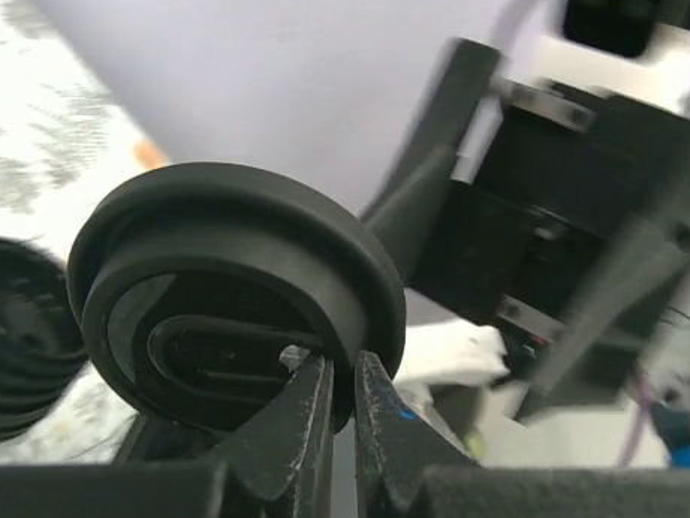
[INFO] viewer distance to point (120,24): 0.614 meters
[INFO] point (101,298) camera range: 0.135 meters
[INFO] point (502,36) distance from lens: 0.586 meters
